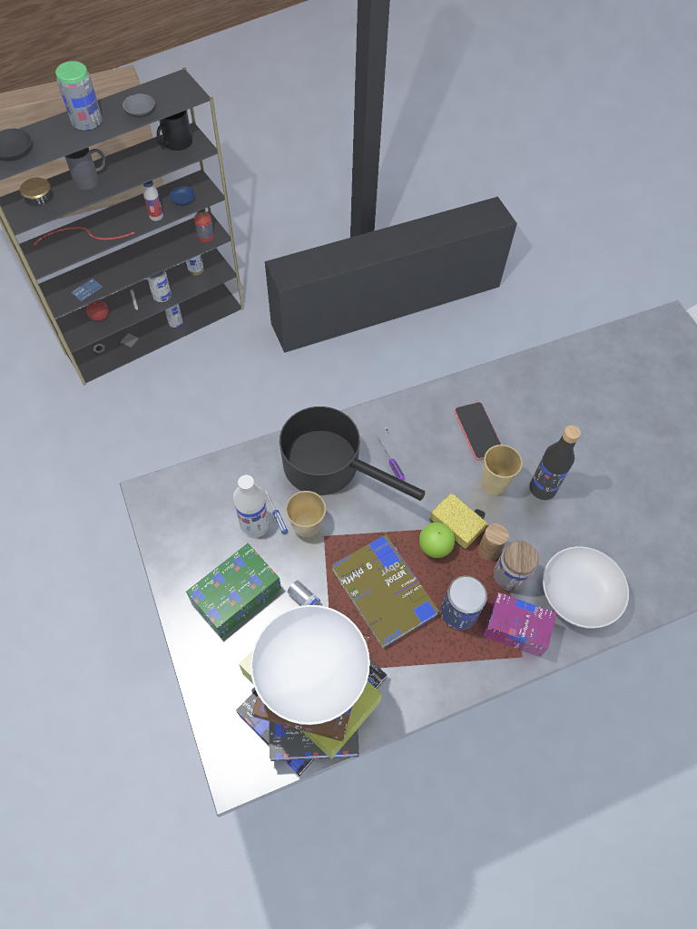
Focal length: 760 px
> How far away from the viewer does the bowl near (585, 587) sit? Use m.
1.54 meters.
> From this vantage point, how far off is the box near (520, 624)? Use m.
1.44 meters.
> If you measured from the camera, would the cylinder near (493, 542) or the spot at (119, 464) be closer?
The cylinder near (493, 542).
> Which of the spot at (259, 426) and the spot at (502, 471) is at the front, depth-wise?
The spot at (502, 471).
> How far back from the spot at (364, 652) is the spot at (270, 425) along the optical axis? Use m.
1.40 meters.
> Is it more than 9 meters from the camera to the spot at (687, 89)? Write 1 for yes and 0 for no.
0
